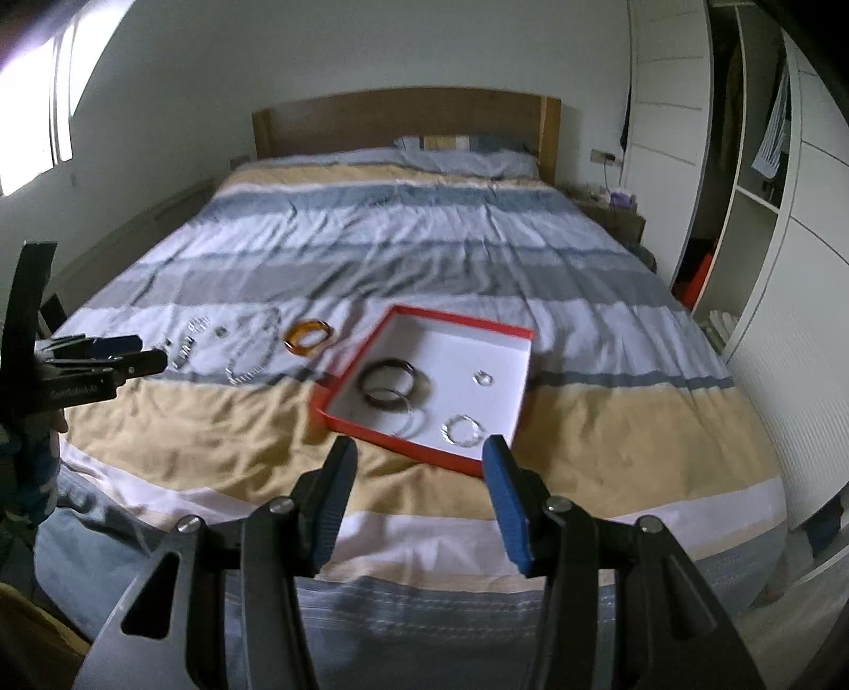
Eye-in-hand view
> Determine whether the red box is wider than 100 mm.
a. No
b. Yes
b
> How far back from the lens is the bed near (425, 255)?
a. 315 mm
b. 669 mm
b
> What's the range from the camera to the red box?
a. 226 mm
b. 883 mm
c. 447 mm
c
